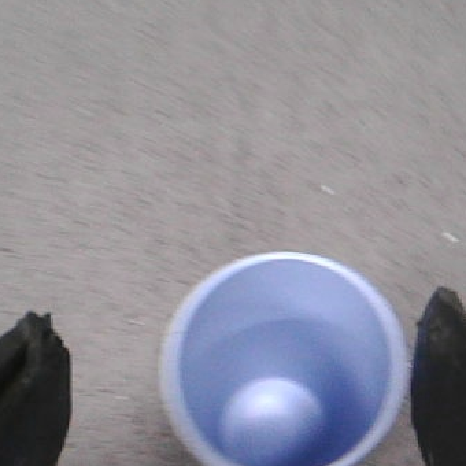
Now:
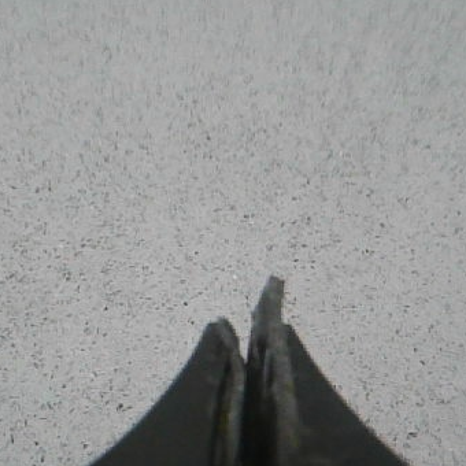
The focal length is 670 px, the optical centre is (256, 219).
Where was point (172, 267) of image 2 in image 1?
hidden
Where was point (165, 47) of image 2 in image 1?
[29, 120]
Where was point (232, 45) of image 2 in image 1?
[106, 106]
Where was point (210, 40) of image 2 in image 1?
[80, 103]
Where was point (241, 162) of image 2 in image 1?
[131, 255]
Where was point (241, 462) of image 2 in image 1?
on the gripper
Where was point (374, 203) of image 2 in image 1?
hidden
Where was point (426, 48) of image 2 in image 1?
[323, 74]
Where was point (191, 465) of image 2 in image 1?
on the gripper
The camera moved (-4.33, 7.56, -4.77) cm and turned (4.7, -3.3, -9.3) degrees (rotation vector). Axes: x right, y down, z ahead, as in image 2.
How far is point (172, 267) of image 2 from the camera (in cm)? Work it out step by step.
Same point in image 1: hidden, so can't triangulate
Depth ~ 36.7 cm
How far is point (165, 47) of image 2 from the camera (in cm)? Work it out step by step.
Same point in image 1: (29, 120)
Lens distortion: small
Without the rotation = (29, 120) rotated by (-4.7, 3.3, 9.3) degrees = (87, 145)
Shift in y = 145 - 47 = 98 px
Pixels from centre = 145 - 219 = -74 px
Depth = (focal length * move down - pixels from centre * move ahead) / shift = (670 * 7.56 - (-74) * (-4.77)) / 98 = (5065.2 - 352.98) / 98 = 4712.22 / 98 = 48.1 cm
